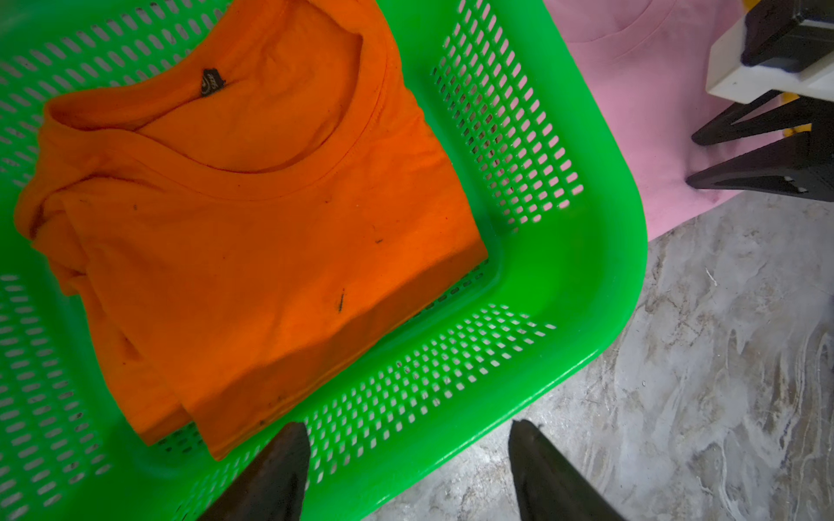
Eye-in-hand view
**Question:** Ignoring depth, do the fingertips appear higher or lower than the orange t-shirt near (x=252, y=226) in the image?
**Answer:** lower

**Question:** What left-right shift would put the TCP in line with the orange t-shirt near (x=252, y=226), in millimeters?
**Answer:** left: 107 millimeters

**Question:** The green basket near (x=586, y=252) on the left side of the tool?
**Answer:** nope

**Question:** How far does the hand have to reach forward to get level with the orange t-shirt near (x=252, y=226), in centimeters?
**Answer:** approx. 12.4 centimeters

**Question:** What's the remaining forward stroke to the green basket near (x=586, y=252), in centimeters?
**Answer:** approx. 8.8 centimeters

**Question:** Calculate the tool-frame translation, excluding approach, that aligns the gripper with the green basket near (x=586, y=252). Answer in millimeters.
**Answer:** right: 97 millimeters, up: 22 millimeters

